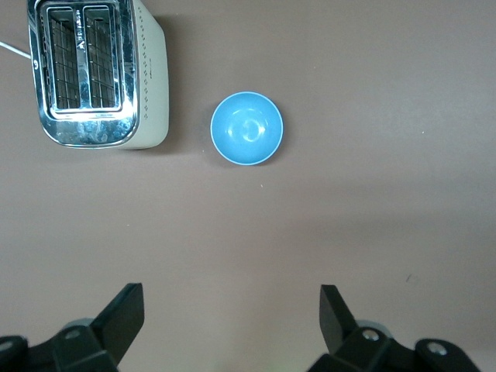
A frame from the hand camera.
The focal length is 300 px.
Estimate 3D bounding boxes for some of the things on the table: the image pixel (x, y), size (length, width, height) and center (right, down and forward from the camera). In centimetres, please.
1. blue bowl: [246, 127], [13.4, 13.3, 3.8], [-0.2, -11.1, 59.1] cm

